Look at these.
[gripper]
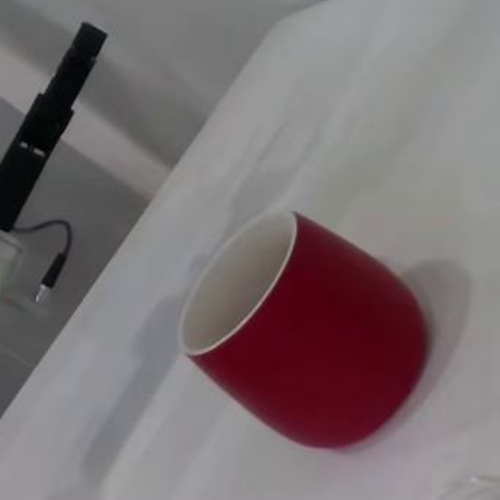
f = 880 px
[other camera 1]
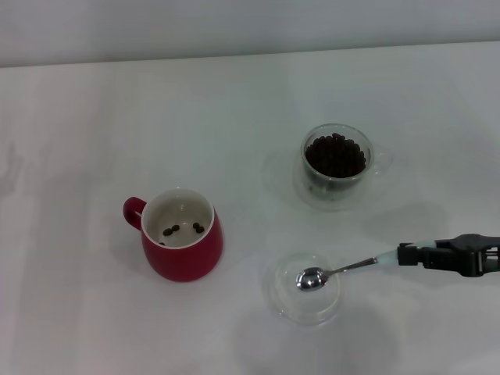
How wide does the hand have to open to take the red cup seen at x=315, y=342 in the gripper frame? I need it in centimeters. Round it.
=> 10 cm
